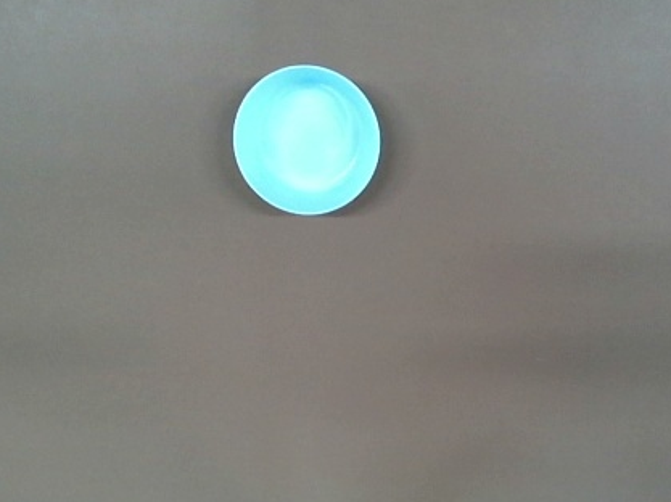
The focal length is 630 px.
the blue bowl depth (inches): 21.8
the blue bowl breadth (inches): 4.9
